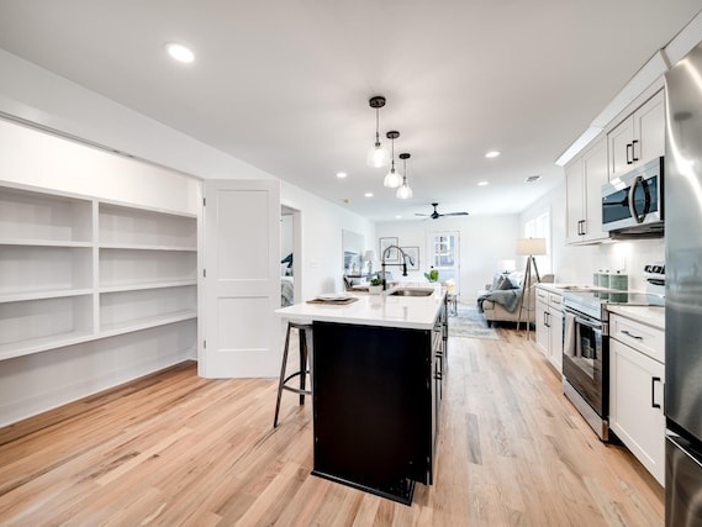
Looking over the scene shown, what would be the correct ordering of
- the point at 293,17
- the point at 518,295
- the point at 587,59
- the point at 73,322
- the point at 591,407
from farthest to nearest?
the point at 518,295 > the point at 73,322 > the point at 591,407 > the point at 587,59 > the point at 293,17

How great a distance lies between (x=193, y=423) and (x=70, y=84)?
2563 millimetres

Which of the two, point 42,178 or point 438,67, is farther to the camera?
point 42,178

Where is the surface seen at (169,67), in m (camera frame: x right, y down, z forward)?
(-1.15, -1.24, 1.89)

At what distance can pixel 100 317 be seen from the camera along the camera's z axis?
2.90 m

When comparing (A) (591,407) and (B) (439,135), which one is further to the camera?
(B) (439,135)

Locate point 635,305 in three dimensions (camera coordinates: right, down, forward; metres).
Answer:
(1.82, 0.27, 1.99)

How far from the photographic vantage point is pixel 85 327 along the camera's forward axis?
2605 millimetres

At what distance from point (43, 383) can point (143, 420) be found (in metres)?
0.97

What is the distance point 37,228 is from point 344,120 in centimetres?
272

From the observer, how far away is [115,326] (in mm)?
2897

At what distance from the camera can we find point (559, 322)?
122 inches

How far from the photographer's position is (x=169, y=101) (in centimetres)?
230

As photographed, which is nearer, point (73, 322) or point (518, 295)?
point (73, 322)

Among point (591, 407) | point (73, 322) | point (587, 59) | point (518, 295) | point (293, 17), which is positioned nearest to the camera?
point (293, 17)

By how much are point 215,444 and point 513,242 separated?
28.2 ft

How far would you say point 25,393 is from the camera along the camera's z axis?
235 cm

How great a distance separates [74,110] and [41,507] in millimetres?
2388

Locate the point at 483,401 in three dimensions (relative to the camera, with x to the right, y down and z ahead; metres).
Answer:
(1.15, 1.21, 2.68)

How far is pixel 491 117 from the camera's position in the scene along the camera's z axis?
2.65m

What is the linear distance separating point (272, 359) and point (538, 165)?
4.10 metres

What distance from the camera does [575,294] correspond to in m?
2.60

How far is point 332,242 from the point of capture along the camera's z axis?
645cm
